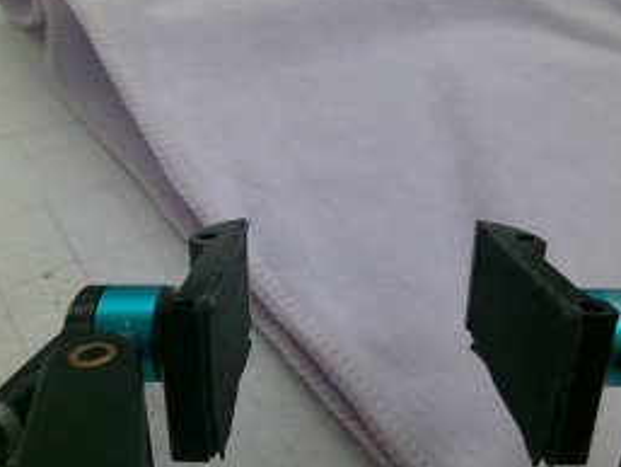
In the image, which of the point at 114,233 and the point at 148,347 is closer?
the point at 148,347

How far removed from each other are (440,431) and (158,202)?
10.4cm

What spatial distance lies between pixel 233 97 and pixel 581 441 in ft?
0.502

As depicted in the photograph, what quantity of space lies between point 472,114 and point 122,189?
0.137 meters

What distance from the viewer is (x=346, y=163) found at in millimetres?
179

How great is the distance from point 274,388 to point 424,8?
206 millimetres

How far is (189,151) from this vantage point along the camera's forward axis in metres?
0.166

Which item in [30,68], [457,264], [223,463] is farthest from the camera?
[30,68]

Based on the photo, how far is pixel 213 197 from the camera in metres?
0.157

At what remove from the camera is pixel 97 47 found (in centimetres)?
17.2

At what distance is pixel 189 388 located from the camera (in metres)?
0.072

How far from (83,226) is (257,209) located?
5.1 centimetres

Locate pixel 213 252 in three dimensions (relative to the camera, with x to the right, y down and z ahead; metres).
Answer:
(-0.016, 0.003, 0.087)

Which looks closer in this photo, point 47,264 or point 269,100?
point 47,264

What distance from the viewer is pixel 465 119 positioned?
207 millimetres

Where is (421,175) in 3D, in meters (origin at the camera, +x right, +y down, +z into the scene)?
(0.038, -0.020, 0.181)

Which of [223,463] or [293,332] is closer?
[223,463]

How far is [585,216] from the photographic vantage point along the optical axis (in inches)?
7.49

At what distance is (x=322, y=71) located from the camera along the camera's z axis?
0.209 metres

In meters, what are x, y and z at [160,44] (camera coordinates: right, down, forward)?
(-0.054, -0.068, 0.190)

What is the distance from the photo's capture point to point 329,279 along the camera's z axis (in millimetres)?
155

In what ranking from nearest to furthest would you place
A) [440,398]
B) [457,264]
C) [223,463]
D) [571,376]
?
[571,376]
[223,463]
[440,398]
[457,264]

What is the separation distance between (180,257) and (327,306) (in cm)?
4.4
